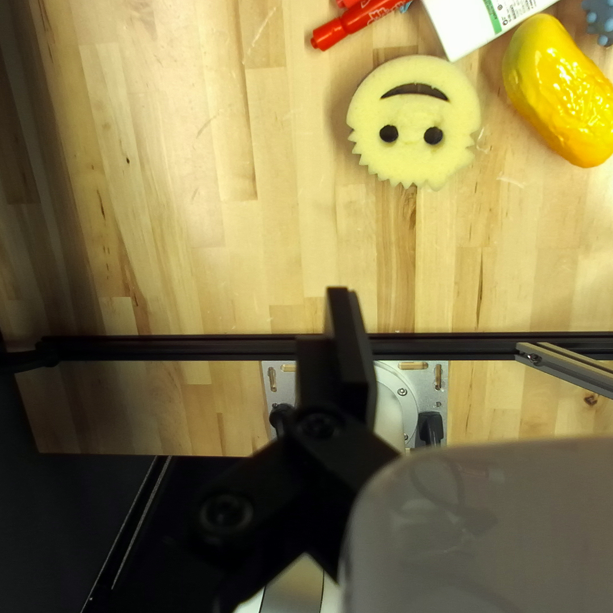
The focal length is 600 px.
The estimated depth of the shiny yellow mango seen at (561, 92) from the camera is 17.2 inches.
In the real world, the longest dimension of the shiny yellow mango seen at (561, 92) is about 4.5 inches.
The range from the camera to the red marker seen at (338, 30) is 18.3 inches.
